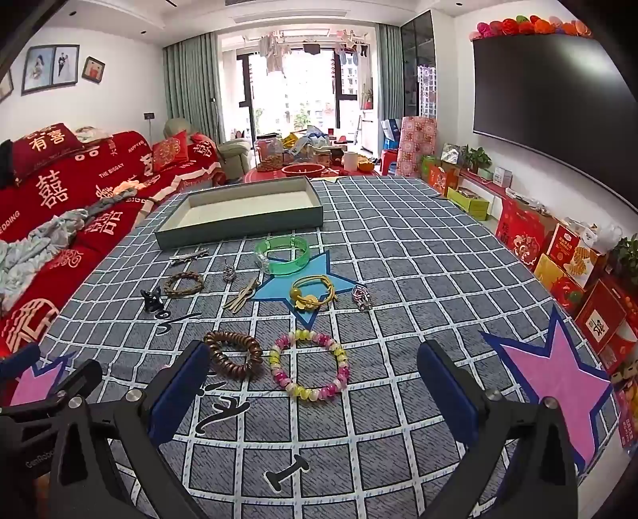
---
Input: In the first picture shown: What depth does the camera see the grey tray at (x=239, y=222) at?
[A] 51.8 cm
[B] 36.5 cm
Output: B
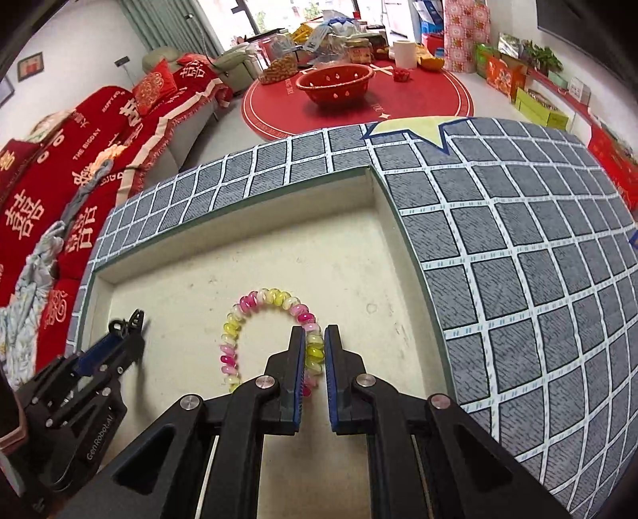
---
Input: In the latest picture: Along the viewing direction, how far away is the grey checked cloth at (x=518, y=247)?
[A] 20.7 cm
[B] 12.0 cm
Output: B
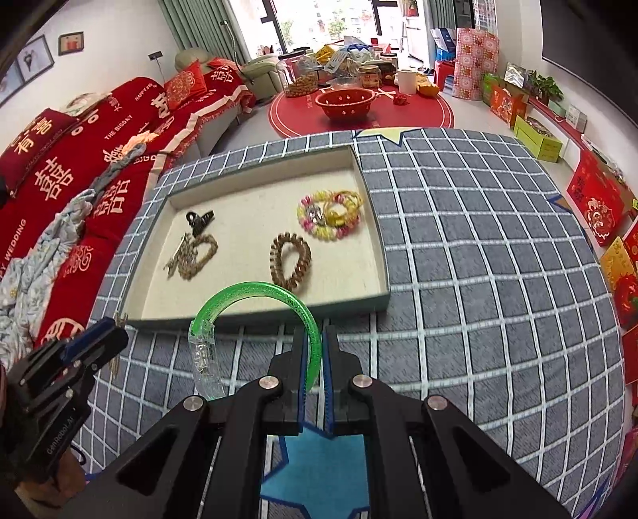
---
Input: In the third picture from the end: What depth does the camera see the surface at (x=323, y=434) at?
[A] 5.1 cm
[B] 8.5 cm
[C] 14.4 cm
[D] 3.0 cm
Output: C
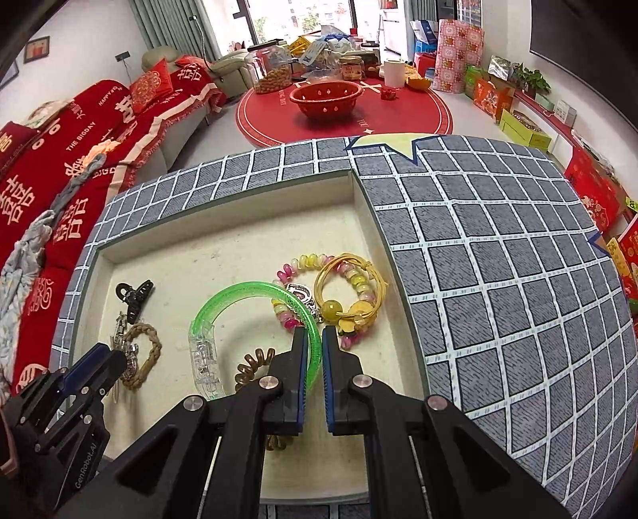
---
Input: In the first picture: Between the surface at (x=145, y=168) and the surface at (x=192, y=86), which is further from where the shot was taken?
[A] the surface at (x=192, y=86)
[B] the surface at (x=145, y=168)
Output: A
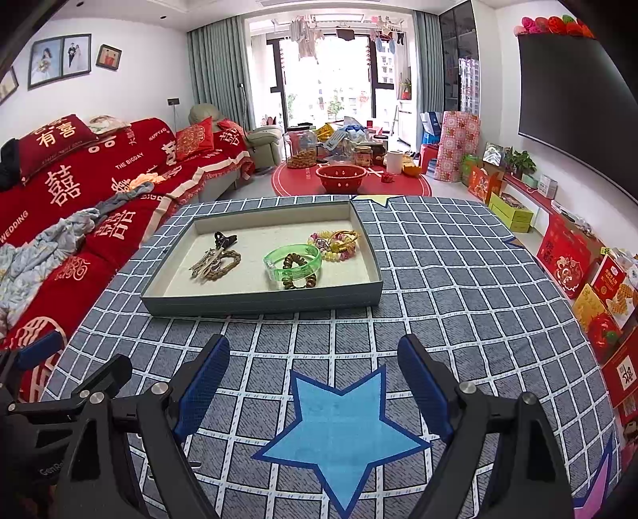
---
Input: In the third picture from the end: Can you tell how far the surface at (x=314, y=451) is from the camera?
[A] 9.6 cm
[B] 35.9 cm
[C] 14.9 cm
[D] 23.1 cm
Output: C
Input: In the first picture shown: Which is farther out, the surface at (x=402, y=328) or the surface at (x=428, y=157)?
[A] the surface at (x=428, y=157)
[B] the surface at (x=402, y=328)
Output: A
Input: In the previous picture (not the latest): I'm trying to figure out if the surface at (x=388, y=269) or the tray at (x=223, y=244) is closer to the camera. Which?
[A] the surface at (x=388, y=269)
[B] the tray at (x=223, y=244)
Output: A
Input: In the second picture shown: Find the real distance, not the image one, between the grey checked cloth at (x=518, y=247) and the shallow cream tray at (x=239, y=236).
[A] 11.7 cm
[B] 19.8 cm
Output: B
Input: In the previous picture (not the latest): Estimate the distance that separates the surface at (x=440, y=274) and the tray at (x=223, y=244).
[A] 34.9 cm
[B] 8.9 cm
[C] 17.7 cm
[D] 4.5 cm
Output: C
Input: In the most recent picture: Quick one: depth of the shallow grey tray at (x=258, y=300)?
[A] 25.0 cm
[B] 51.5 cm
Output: A
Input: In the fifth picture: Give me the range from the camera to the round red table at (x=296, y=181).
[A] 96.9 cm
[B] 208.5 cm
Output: A
